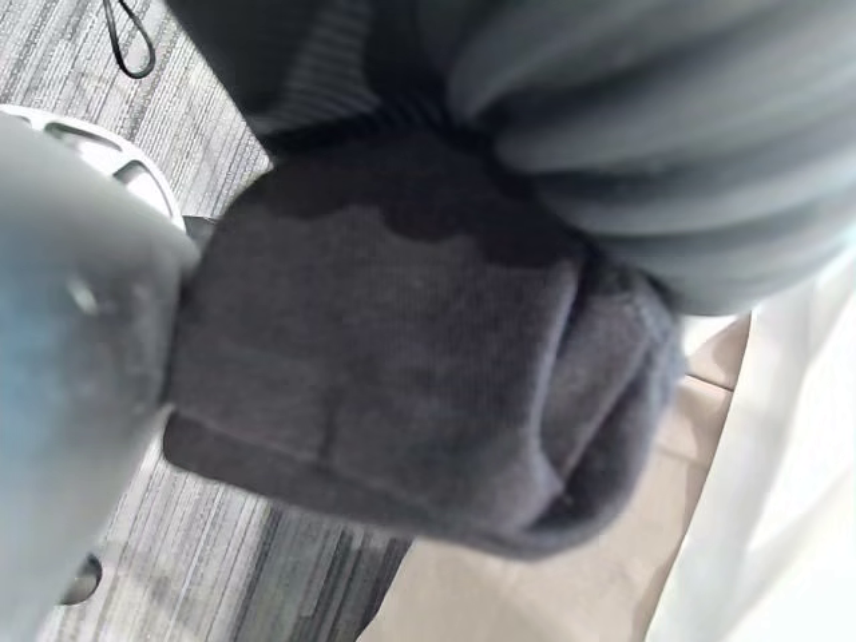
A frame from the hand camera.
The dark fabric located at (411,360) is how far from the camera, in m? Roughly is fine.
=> 0.07 m or so.
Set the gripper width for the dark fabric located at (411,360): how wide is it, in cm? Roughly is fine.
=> Maybe 9 cm.
